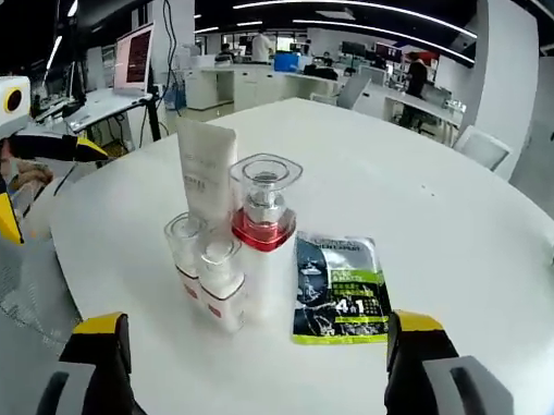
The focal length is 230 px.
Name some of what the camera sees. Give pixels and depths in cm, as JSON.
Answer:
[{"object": "upright bottles", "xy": [235, 246], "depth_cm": 14.5}]

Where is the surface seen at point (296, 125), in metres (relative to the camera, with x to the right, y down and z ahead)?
(0.067, -0.268, 0.724)

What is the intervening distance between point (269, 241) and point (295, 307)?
128mm

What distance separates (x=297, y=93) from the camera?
8.498 feet

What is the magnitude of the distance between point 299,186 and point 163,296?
11.76 inches

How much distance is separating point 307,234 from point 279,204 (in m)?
0.193

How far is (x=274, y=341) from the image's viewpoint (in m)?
0.203

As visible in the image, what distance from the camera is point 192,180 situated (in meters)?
0.162

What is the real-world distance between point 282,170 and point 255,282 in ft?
0.285

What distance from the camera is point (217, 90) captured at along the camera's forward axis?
11.193 ft

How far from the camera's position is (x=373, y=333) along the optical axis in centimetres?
20.8

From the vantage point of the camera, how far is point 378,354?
18.9cm

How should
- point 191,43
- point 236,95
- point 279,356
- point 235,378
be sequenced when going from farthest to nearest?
1. point 191,43
2. point 236,95
3. point 279,356
4. point 235,378

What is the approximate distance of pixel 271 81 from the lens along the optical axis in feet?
7.972

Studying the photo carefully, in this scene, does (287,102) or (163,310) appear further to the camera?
(287,102)

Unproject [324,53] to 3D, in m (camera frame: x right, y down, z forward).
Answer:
(1.248, -3.767, 4.687)

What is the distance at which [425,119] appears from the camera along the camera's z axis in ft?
8.124

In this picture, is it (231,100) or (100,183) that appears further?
(231,100)
